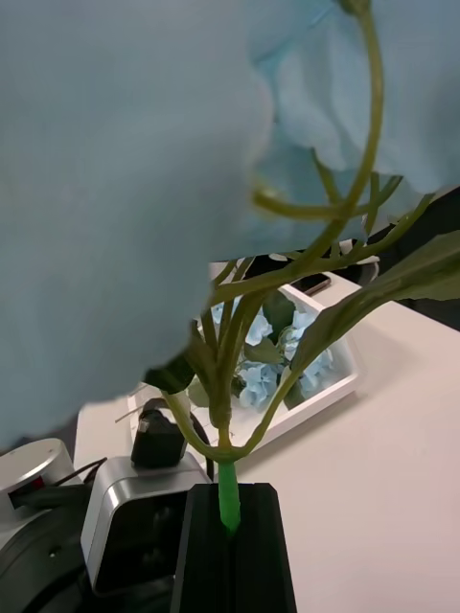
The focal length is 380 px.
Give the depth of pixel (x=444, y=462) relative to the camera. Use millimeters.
around 457 mm
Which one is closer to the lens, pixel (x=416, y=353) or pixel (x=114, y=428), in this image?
pixel (x=416, y=353)
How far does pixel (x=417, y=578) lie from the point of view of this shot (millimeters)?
around 373 mm
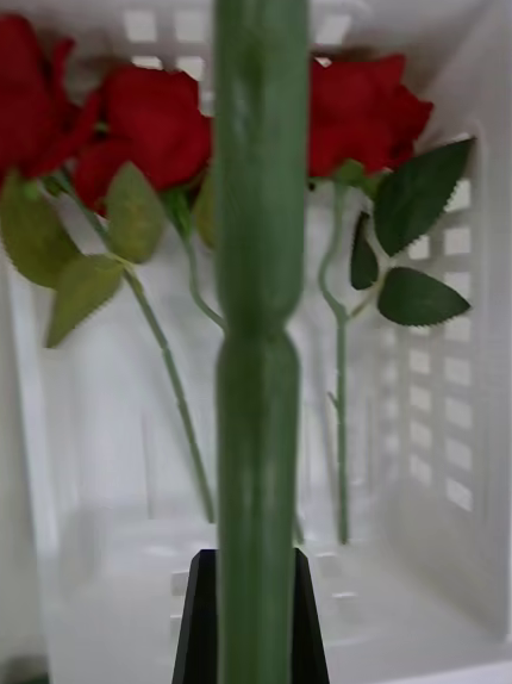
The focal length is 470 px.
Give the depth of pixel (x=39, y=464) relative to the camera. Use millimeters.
around 275 mm
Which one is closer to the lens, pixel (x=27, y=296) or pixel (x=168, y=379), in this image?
pixel (x=27, y=296)
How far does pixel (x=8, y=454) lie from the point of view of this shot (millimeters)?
around 307 mm
